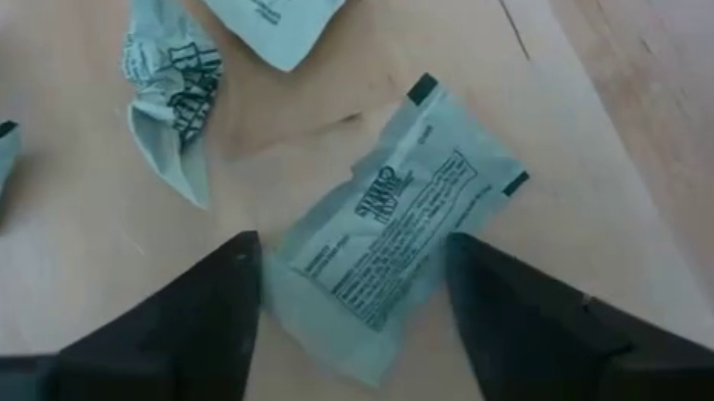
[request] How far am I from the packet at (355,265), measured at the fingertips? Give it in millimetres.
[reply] The gap is 5 millimetres.
